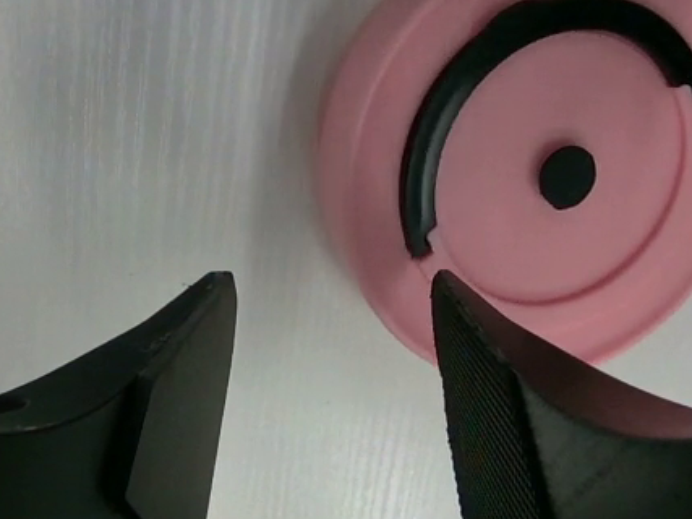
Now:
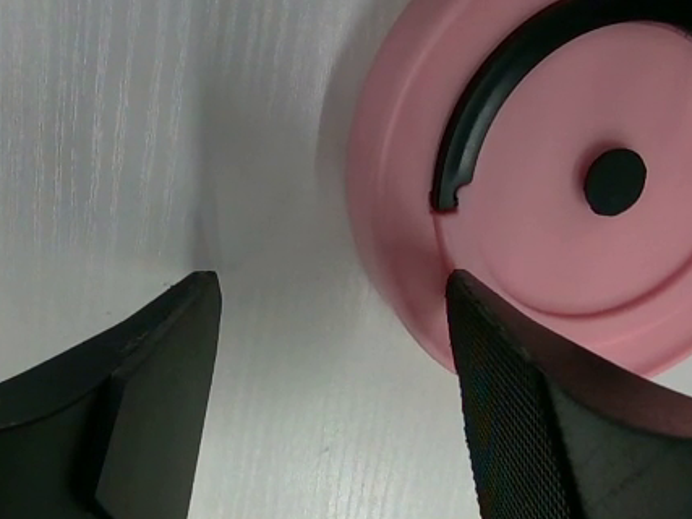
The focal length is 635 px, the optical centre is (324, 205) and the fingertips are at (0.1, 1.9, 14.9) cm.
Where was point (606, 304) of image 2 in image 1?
[566, 290]
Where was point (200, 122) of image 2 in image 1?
[209, 106]
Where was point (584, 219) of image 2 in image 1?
[541, 213]
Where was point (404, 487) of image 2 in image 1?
[399, 438]
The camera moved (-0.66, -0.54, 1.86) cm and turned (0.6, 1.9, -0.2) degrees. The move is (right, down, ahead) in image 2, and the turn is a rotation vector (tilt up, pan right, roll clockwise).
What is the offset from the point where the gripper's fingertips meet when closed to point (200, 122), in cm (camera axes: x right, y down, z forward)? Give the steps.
In image 1: (209, 106)
Lens distortion: small
Without the rotation = (209, 106) rotated by (-0.6, -1.9, 0.2) degrees = (188, 112)
Disparity in x = 188 - 200 = -12 px
Pixels from centre = 188 - 324 = -136 px
Depth = (focal length * move right - pixels from centre * move ahead) / disparity = (635 * (-0.66) - (-136) * 1.86) / (-12) = (-419.1 - (-252.96)) / (-12) = -166.14 / (-12) = 13.8 cm
Right of the camera = (x - centre x) * depth / focal length = (200 - 324) * 13.8 / 635 = -2.7 cm
Down from the camera = (y - centre y) * depth / focal length = (122 - 205) * 13.8 / 635 = -1.8 cm
Offset = (right, down, depth) - fingertips = (-2.7, -1.8, 13.8) - (0.1, 1.9, 14.9) = (-2.8, -3.7, -1.1) cm
Between the fingers? no
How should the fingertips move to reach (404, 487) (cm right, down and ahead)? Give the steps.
In image 1: (399, 438)
Lens distortion: small
Without the rotation = (399, 438) rotated by (-0.6, -1.9, 0.2) degrees = (377, 445)
Disparity in y = 445 - 487 = -42 px
Pixels from centre = 445 - 205 = 240 px
Depth = (focal length * move down - pixels from centre * move ahead) / disparity = (635 * (-0.54) - 240 * 1.86) / (-42) = (-342.9 - 446.4) / (-42) = -789.3 / (-42) = 18.8 cm
Right of the camera = (x - centre x) * depth / focal length = (404 - 324) * 18.8 / 635 = 2.4 cm
Down from the camera = (y - centre y) * depth / focal length = (487 - 205) * 18.8 / 635 = 8.3 cm
Offset = (right, down, depth) - fingertips = (2.4, 8.3, 18.8) - (0.1, 1.9, 14.9) = (2.3, 6.4, 3.9) cm
Between the fingers? no
